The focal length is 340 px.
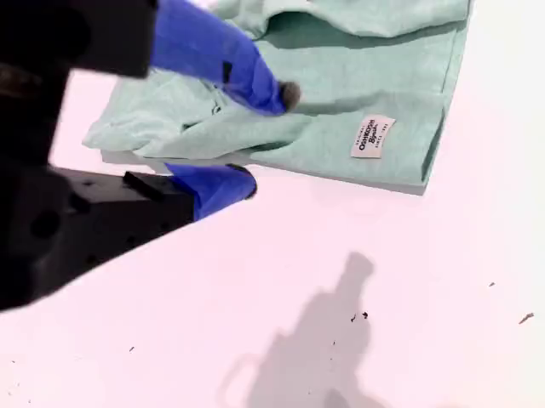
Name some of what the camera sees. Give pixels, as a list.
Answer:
- white tag (372, 137)

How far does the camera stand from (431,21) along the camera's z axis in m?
0.188

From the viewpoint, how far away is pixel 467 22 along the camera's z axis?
0.605 feet
